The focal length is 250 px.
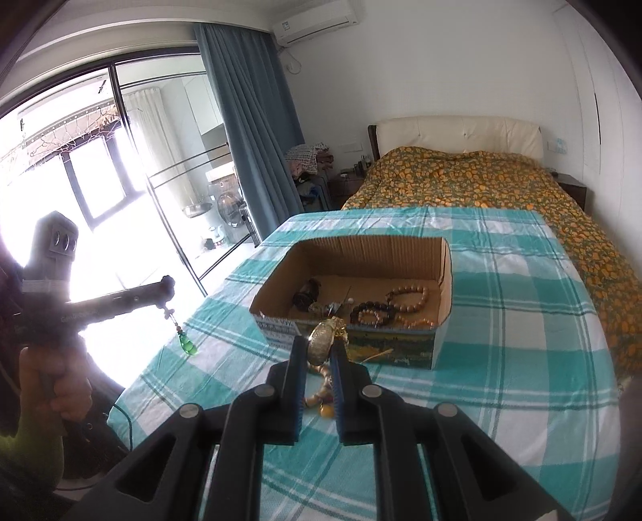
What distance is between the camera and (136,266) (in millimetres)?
2457

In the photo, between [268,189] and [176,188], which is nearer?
[268,189]

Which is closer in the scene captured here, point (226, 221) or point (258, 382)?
point (258, 382)

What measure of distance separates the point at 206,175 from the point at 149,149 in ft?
2.939

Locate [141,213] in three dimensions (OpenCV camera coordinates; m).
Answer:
(-2.175, -0.798, 2.440)

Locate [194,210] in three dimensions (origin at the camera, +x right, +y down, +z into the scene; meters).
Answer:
(-1.519, -0.840, 2.742)

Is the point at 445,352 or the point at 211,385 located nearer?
the point at 445,352

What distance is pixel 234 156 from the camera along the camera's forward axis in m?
1.669

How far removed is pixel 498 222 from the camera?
0.518 m

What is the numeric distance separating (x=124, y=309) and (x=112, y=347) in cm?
259.1

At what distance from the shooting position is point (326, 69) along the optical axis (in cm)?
186.0

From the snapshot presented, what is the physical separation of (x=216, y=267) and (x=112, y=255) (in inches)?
61.83

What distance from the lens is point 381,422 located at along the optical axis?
2.41 inches

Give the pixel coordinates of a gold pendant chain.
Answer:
(321, 341)

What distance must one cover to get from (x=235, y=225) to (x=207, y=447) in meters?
2.773

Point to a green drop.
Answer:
(187, 346)

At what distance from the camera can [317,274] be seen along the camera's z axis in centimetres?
53.6

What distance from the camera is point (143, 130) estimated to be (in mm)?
2070

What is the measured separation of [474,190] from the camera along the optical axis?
1.383 metres
